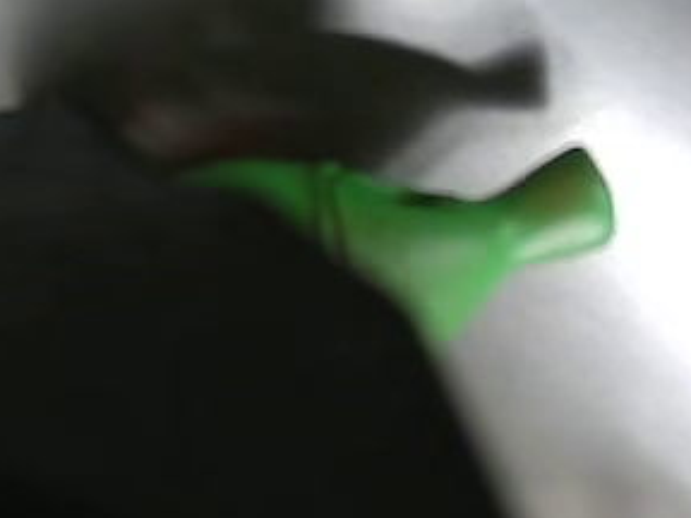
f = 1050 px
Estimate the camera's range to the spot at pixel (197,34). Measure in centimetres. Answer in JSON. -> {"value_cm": 10.8}
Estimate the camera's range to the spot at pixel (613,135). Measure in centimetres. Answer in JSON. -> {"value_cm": 12.0}
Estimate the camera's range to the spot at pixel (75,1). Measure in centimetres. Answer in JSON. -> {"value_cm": 10.4}
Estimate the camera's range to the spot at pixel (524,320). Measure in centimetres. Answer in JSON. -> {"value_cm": 14.0}
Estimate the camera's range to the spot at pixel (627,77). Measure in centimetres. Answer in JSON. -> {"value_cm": 11.5}
